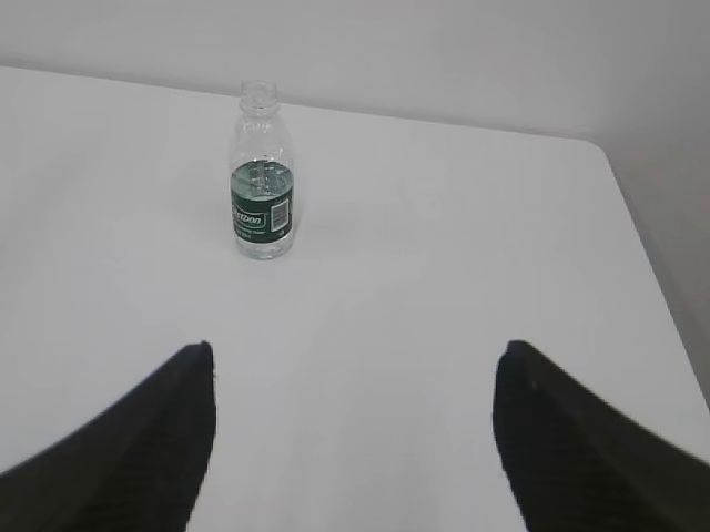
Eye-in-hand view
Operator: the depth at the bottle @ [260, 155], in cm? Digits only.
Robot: 46.8
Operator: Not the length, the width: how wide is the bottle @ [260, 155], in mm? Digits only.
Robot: 54
